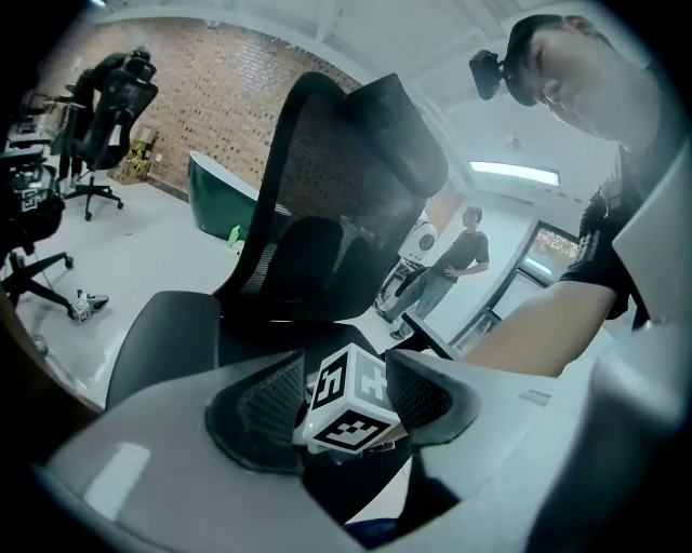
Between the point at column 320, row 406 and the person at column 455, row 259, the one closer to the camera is the point at column 320, row 406.
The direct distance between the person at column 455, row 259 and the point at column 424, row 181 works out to 158.5cm.
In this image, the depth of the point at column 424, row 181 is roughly 40.2cm.
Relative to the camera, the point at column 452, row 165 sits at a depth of 215.7cm.
